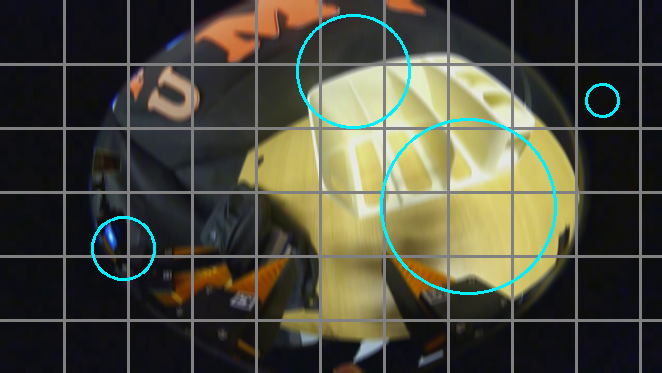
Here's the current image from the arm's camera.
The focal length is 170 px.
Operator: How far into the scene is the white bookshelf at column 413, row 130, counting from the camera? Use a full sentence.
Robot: The camera sees the white bookshelf at column 413, row 130 at a depth of 12.0 inches.
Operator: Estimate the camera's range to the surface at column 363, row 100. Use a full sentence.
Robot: The surface at column 363, row 100 has a depth from the camera of 11.2 inches.
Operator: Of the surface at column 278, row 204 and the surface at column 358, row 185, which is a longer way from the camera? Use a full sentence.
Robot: Comparing how far the surface at column 278, row 204 and the surface at column 358, row 185 are from the camera, the farther is the surface at column 278, row 204.
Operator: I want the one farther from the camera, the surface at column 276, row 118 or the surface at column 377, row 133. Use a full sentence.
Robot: Of the surface at column 276, row 118 and the surface at column 377, row 133, the one farther from the camera is the surface at column 276, row 118.
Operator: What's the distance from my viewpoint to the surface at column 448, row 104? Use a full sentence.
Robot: Relative to the camera, the surface at column 448, row 104 sits at a depth of 8.2 inches.
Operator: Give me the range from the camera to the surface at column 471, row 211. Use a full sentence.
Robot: Seen from the camera, the surface at column 471, row 211 lies at a depth of 7.3 inches.
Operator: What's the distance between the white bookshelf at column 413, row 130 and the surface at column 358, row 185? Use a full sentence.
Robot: The vector from the white bookshelf at column 413, row 130 to the surface at column 358, row 185 has a length of 7.2 inches.
